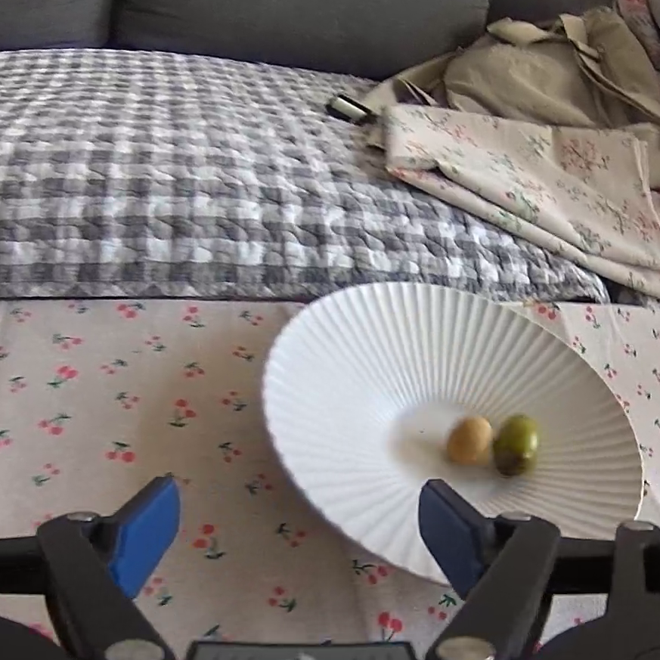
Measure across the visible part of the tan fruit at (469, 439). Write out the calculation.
True size ≈ 2.7 cm
Edges: (467, 465), (471, 416)
Size in the image = √((471 − 467)² + (465 − 416)²) = 49 px
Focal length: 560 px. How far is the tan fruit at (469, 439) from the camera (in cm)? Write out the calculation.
Depth = focal length × true size ÷ size in the image = 560 × 2.7 ÷ 49 = 30.9 cm
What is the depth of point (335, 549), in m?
0.252
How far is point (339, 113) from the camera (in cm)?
57.5
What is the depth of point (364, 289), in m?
0.342
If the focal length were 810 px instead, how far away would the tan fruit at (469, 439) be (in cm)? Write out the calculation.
Depth = focal length × true size ÷ size in the image = 810 × 2.7 ÷ 49 = 44.6 cm
